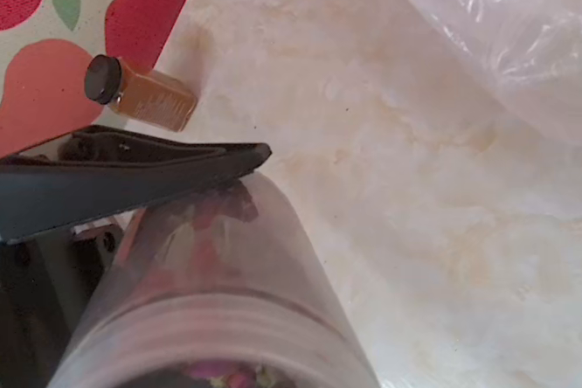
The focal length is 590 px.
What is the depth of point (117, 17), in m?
0.687
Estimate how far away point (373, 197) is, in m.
0.450
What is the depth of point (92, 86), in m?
0.551
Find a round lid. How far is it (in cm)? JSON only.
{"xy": [107, 68], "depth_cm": 54.2}
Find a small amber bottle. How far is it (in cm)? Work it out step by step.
Pixel: (154, 98)
Edge pixels: (86, 74), (192, 111)
Apparent span = √((192 - 86)² + (111 - 74)²) = 112 px
True span ≈ 11.3 cm
Distance = focal length × true span / apparent span = 590 × 11.3 / 112 = 59.5 cm
